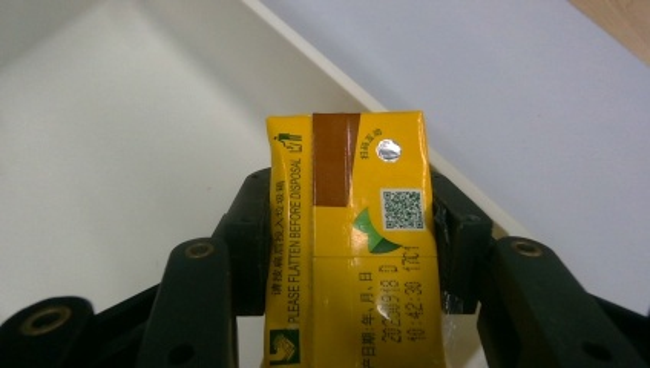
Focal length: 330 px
**distance camera point (575, 212)
Options: 40.0 cm | 18.6 cm | 8.6 cm | 4.0 cm**
18.6 cm

**Hey, which is nearer the camera, point (472, 149) or the yellow drink carton at pixel (353, 236)?
Options: the yellow drink carton at pixel (353, 236) | point (472, 149)**
the yellow drink carton at pixel (353, 236)

**What's the length of the vector from point (49, 43) to the yellow drink carton at pixel (353, 236)?
Options: 16.0 cm | 24.9 cm | 10.2 cm**
24.9 cm

